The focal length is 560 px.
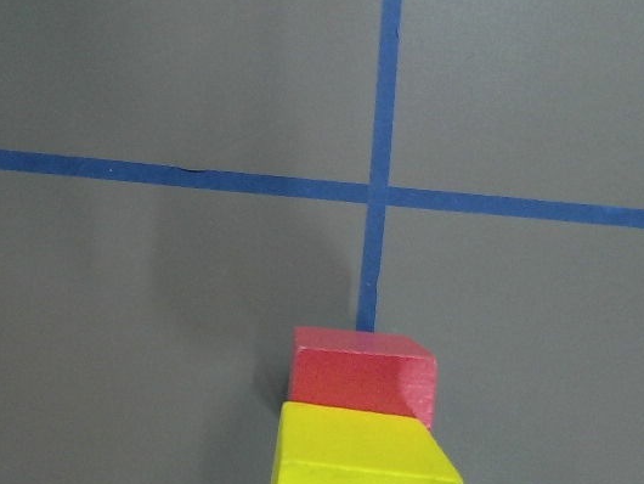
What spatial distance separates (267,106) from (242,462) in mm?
185

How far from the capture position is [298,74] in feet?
0.951

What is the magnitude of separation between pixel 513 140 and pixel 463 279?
0.077 m

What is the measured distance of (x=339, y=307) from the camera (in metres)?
0.293

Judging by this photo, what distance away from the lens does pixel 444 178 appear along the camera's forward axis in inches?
11.67

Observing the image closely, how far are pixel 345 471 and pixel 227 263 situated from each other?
5.69 inches

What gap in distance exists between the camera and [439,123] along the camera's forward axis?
296mm

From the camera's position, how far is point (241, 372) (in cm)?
28.9

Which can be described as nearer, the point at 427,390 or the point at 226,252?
the point at 427,390

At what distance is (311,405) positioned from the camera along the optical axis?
0.693ft

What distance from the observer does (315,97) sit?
29.1 cm

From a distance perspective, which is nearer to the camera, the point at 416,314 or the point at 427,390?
the point at 427,390

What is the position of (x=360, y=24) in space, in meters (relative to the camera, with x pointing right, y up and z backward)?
(0.019, 0.111, -0.292)

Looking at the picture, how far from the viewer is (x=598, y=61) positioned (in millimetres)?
302

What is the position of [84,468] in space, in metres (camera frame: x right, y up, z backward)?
(-0.122, -0.117, -0.283)

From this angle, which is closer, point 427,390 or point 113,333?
point 427,390

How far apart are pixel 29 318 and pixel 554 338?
0.895 ft

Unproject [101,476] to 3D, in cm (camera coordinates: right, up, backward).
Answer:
(-11.4, -12.1, -28.4)

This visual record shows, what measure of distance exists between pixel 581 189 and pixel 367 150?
0.378 feet

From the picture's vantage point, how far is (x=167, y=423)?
28.7 centimetres

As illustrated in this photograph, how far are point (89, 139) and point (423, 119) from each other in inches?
6.70
